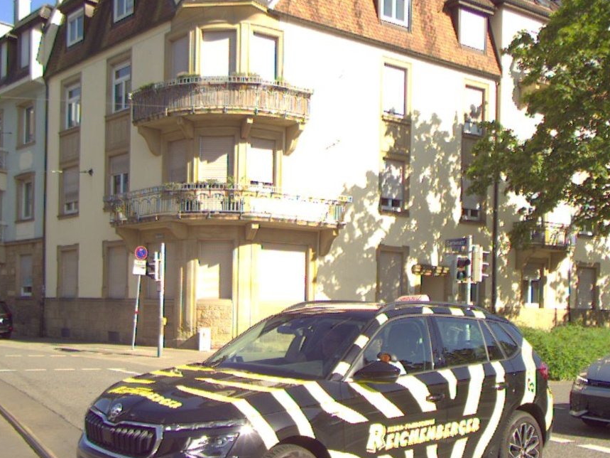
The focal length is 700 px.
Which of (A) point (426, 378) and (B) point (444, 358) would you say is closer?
(A) point (426, 378)

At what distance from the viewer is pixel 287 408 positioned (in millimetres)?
4133

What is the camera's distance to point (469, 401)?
17.9 ft

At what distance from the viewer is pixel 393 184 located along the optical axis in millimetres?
27728

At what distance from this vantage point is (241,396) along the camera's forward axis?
4019 millimetres

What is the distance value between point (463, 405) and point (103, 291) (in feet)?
76.5

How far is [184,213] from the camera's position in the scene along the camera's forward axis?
22.7m

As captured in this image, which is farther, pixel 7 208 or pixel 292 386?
pixel 7 208

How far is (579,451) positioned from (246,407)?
469 cm

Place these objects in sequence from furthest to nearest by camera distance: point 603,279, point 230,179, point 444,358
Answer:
point 603,279 → point 230,179 → point 444,358

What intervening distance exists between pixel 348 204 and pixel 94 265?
10.2 metres

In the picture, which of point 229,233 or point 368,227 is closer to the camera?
point 229,233

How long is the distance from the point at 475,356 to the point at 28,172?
29583 millimetres

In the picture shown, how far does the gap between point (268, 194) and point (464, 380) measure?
1895 cm

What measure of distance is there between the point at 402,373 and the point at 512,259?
27323mm

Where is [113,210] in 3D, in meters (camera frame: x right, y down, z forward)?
(-6.87, -0.63, 24.91)

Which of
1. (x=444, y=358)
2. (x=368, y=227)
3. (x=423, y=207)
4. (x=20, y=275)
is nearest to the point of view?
(x=444, y=358)

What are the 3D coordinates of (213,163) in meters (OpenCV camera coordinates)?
(-3.13, -2.10, 23.84)

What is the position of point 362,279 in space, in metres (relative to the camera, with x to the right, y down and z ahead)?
(2.13, 1.82, 26.30)

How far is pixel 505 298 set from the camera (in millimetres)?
30753

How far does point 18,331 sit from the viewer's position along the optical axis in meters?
28.8

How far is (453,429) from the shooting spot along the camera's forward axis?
5.29 m

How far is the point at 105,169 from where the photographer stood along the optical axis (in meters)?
27.3
